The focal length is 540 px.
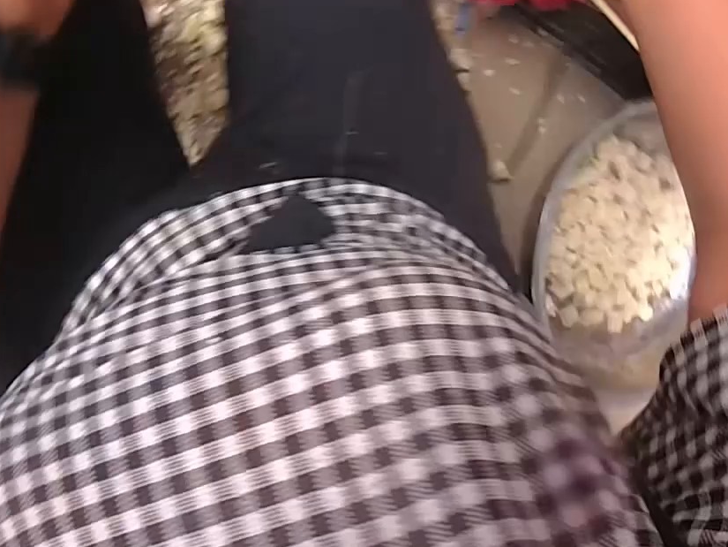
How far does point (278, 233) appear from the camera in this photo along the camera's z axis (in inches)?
11.11

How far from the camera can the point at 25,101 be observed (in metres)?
0.221

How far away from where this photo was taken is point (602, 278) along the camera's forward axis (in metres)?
0.960

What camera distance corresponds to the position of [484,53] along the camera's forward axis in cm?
82.6

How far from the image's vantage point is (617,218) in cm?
90.4

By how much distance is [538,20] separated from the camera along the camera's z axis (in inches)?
33.46

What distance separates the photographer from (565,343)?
3.353ft

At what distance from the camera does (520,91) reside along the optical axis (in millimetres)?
861
